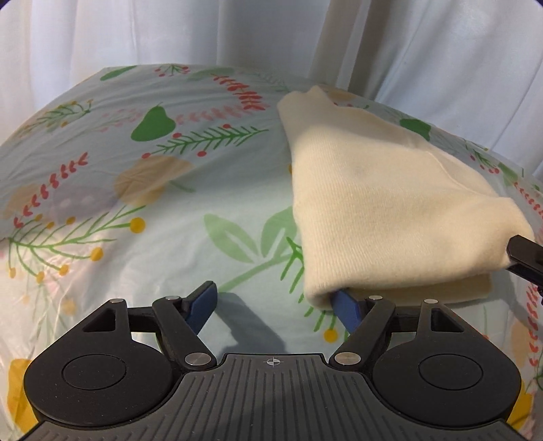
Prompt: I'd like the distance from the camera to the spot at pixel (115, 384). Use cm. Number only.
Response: 4.4

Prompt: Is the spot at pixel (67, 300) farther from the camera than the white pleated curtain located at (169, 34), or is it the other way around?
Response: white pleated curtain located at (169, 34)

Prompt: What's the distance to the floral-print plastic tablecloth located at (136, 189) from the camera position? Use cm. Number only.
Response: 21.4

